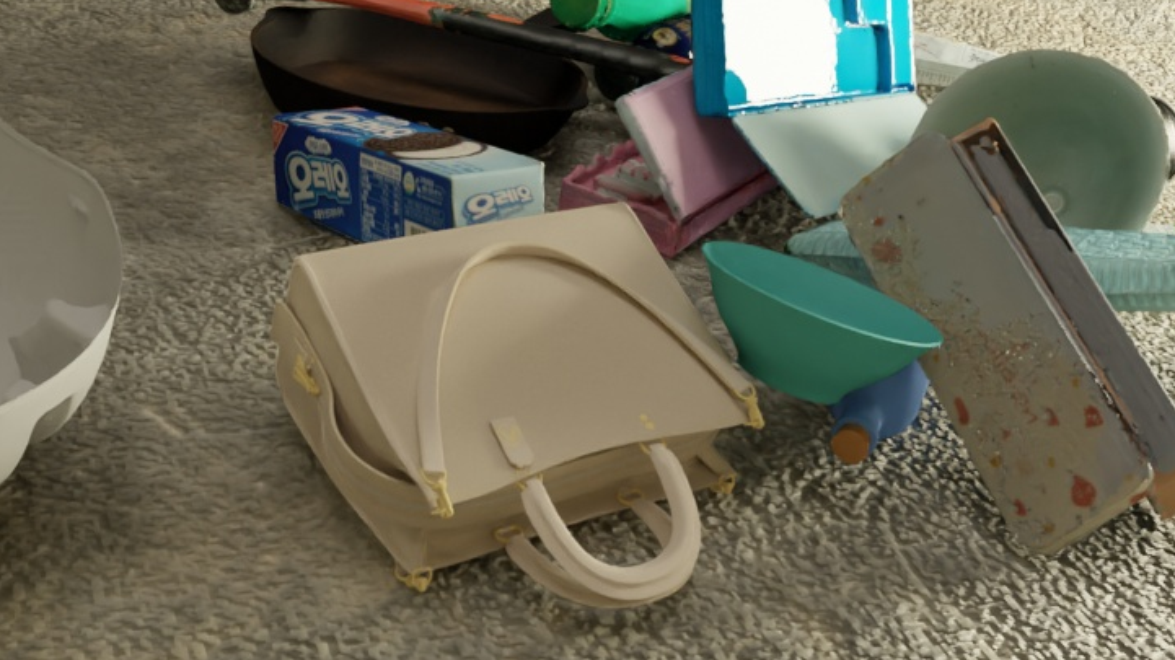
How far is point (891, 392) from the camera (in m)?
0.736
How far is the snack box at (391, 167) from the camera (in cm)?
82.1
